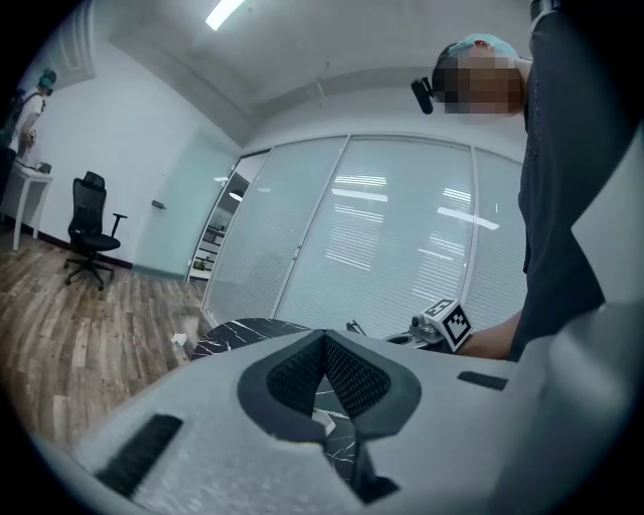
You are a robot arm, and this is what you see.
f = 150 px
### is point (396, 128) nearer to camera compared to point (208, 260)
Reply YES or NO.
YES.

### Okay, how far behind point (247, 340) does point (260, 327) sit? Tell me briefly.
138 millimetres farther.

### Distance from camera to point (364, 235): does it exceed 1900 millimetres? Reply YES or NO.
NO.

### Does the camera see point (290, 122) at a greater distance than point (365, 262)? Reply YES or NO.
YES.

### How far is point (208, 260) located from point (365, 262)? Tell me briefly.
About 2723 millimetres, straight-line.

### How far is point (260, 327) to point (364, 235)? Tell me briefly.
About 799 millimetres, straight-line.

